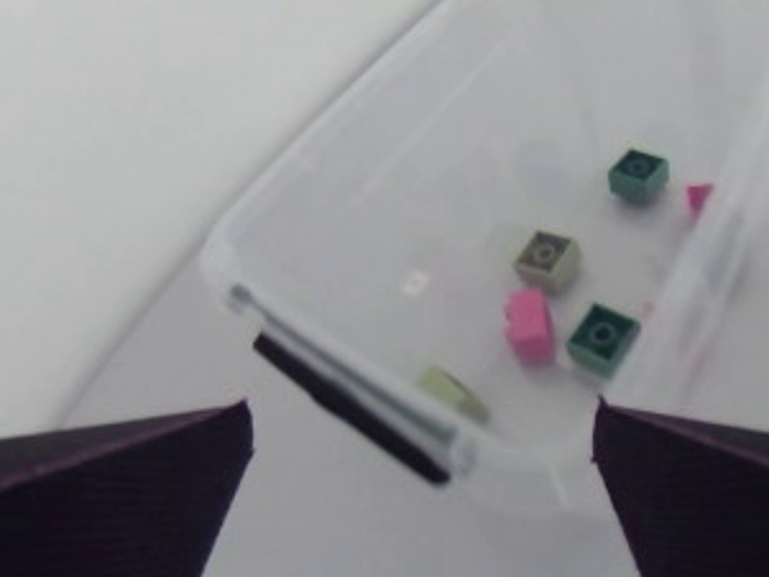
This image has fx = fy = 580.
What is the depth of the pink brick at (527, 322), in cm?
33.8
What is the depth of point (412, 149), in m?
0.29
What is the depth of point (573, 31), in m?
0.34
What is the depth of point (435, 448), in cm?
15.0
